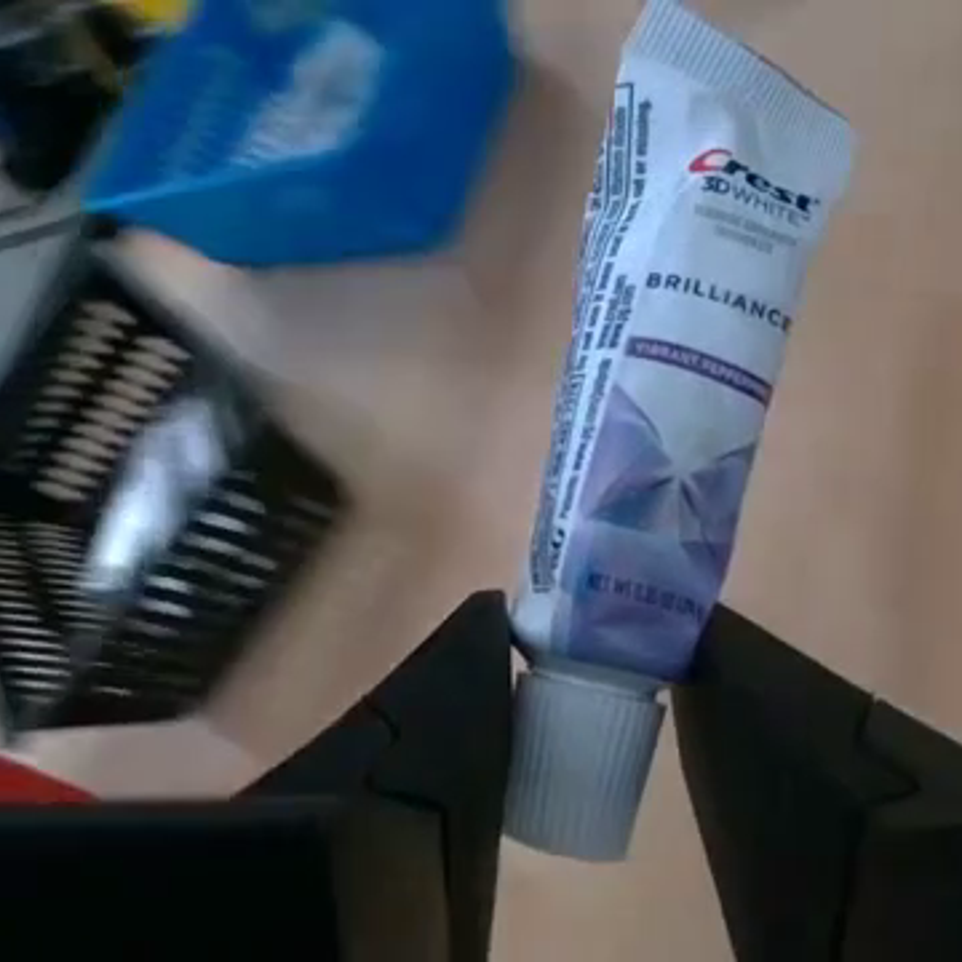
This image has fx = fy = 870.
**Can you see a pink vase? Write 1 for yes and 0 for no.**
0

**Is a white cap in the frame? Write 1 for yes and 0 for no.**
1

